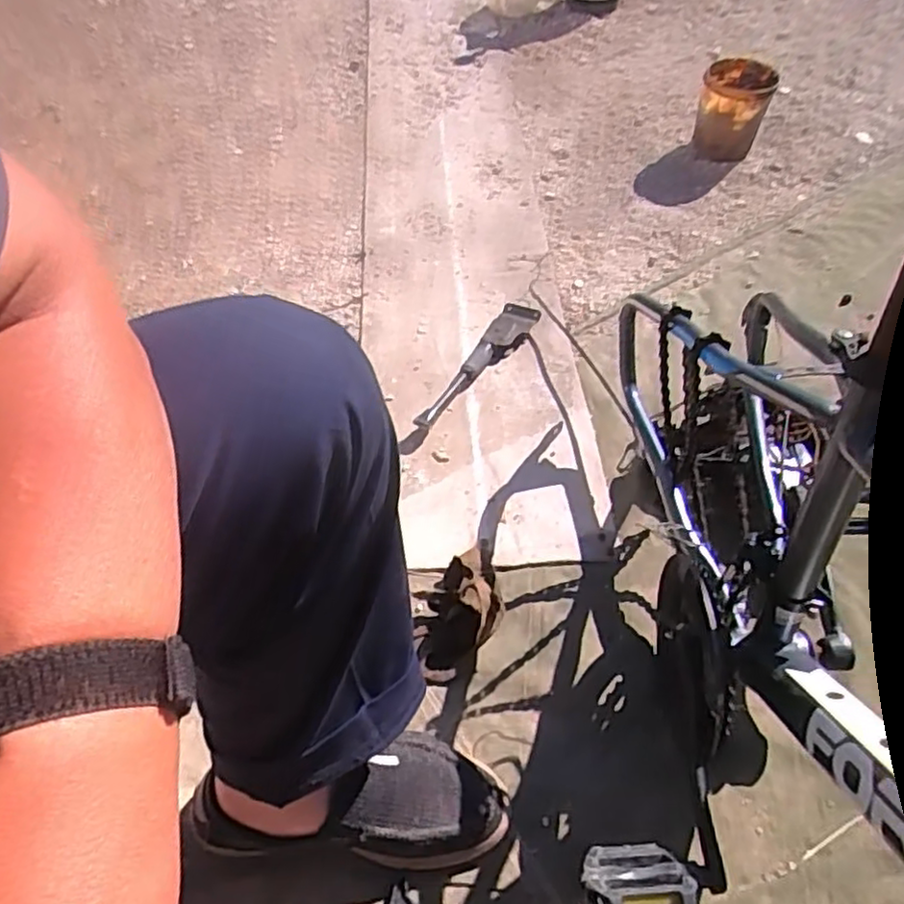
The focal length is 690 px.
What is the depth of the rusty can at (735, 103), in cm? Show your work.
Endpoints: (747, 57), (718, 163)
Real size ≈ 17.6 cm
Size in the image = sqrt((747 - 718)^2 + (163 - 57)^2) = 110 px
Depth = focal length * real size / size in the image = 690 * 17.6 / 110 = 110.4 cm
